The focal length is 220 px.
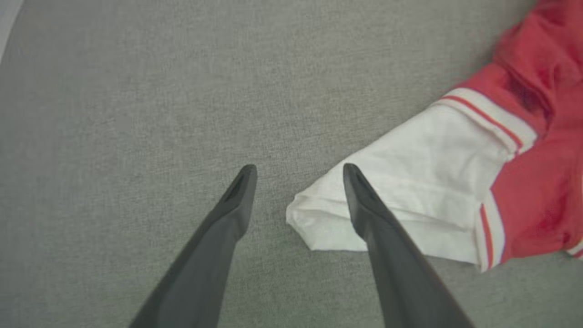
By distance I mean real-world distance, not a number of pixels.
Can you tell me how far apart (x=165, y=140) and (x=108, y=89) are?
0.068 meters

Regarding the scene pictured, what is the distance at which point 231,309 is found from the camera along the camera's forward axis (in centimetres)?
13.1

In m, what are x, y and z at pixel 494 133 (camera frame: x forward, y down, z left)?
(0.121, -0.013, -0.115)

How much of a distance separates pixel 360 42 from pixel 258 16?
0.267 feet

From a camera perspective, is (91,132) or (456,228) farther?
(91,132)

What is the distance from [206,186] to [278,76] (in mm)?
91

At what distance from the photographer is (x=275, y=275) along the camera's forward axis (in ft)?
0.438

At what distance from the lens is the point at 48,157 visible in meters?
0.156

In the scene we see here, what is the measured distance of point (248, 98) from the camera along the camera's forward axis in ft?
0.512

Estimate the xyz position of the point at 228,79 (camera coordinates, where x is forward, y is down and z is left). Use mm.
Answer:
(161, -56, 45)

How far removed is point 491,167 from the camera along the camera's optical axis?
0.412 ft

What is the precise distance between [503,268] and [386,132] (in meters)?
0.113

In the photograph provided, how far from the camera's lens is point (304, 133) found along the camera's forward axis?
0.149m

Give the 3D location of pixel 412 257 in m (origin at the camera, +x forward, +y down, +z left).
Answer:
(0.062, 0.028, -0.034)

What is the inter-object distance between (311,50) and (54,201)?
0.211m

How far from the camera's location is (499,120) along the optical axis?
0.396ft

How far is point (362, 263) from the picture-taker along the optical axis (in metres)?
0.134

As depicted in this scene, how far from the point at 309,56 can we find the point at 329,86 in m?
0.028

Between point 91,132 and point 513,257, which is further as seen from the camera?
point 91,132

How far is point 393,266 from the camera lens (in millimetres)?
62

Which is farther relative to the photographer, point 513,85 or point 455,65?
point 455,65
